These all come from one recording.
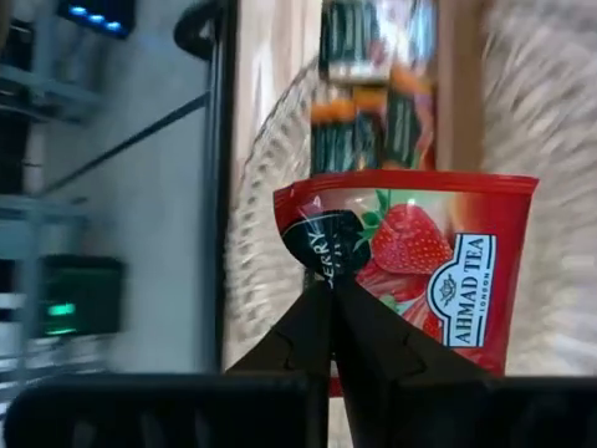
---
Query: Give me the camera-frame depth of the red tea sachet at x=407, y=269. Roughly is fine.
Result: roughly 0.1 m
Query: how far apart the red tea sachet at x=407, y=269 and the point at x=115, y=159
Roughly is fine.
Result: roughly 3.1 m
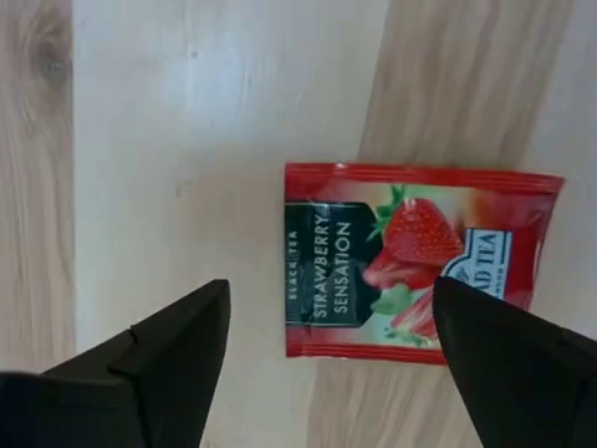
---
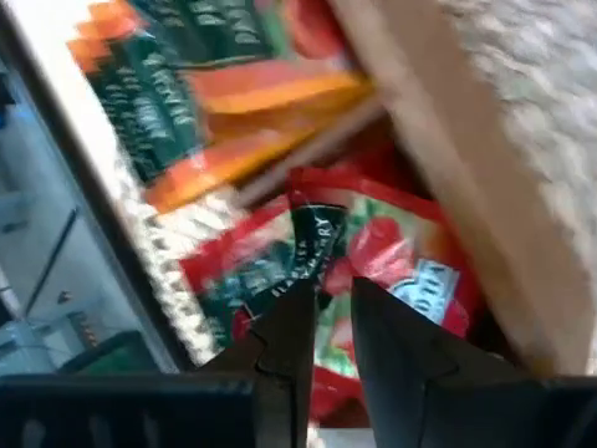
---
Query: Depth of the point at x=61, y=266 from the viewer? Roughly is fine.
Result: roughly 2.9 m
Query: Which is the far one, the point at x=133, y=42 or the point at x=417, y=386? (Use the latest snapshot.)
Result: the point at x=133, y=42
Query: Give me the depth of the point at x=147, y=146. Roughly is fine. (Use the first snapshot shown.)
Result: roughly 2.5 m
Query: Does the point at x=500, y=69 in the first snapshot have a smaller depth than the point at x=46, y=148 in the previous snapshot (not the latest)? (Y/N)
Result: N
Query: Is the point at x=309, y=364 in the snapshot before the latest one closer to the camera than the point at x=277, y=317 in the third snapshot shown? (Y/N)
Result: N
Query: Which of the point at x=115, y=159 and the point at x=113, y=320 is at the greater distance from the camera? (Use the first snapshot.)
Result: the point at x=115, y=159
